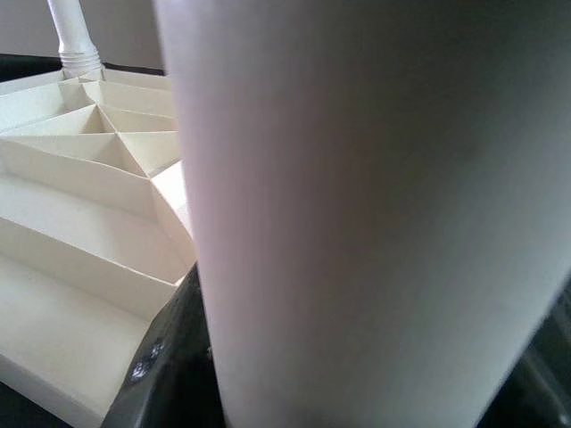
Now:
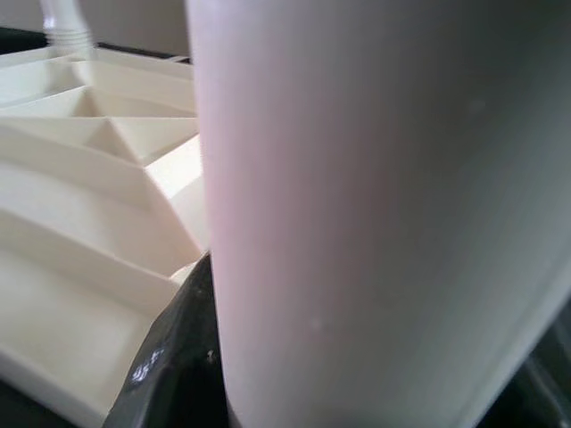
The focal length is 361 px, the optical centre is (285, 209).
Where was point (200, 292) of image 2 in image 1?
on the gripper
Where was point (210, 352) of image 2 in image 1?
on the gripper
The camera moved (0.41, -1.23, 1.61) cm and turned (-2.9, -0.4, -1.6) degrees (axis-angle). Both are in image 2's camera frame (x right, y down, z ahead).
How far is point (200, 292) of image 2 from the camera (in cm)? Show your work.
Match in image 1: it moves with the camera, so can't triangulate
Depth by eye ≈ 6.7 cm
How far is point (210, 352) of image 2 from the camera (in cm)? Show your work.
Match in image 1: it moves with the camera, so can't triangulate
Depth by eye ≈ 6.0 cm
